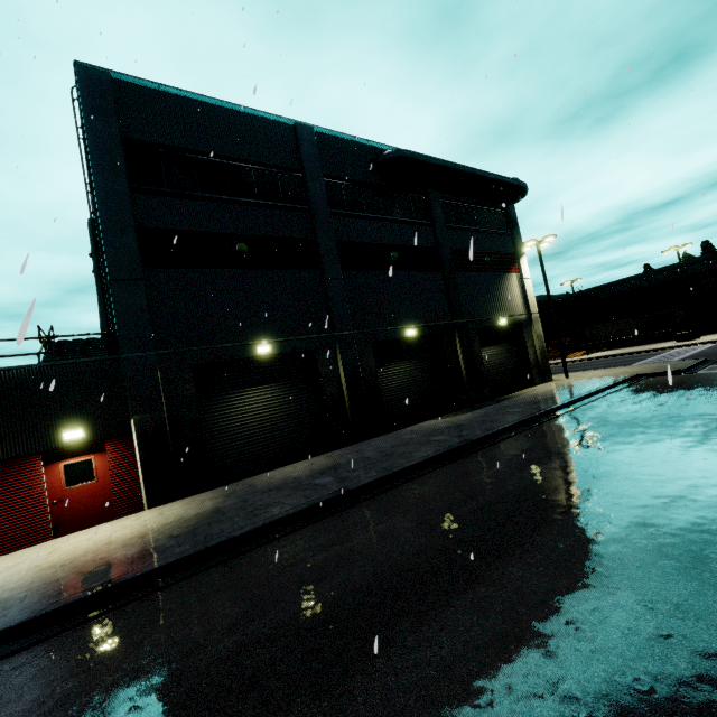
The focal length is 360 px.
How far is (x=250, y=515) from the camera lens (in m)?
8.73

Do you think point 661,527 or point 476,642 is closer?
point 476,642

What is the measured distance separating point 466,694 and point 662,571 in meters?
3.01

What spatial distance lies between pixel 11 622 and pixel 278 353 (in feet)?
33.3

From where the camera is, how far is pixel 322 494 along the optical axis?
30.6 ft

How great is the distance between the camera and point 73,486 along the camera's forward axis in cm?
1055

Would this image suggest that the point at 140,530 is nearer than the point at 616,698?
No

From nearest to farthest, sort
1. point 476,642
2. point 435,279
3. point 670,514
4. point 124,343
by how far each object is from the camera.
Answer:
point 476,642 < point 670,514 < point 124,343 < point 435,279

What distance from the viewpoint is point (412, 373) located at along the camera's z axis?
742 inches

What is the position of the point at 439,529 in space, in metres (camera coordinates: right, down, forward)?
(1.52, 3.20, 6.71)

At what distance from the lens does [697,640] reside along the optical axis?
3.42 metres

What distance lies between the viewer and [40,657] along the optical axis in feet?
16.9

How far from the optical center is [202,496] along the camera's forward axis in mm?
11523

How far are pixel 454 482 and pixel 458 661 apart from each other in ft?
18.4

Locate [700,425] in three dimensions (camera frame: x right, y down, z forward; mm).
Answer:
(9435, 1838, 9883)

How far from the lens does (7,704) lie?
434 centimetres

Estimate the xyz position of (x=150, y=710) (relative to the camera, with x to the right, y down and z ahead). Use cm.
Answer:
(-222, 376, 383)

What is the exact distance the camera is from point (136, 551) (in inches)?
308

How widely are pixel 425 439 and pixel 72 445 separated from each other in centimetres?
1145

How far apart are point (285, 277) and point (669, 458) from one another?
13.6 metres

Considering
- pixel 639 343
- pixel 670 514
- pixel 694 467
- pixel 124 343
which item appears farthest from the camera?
pixel 639 343

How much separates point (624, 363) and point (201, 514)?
111 ft

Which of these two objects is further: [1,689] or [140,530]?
[140,530]
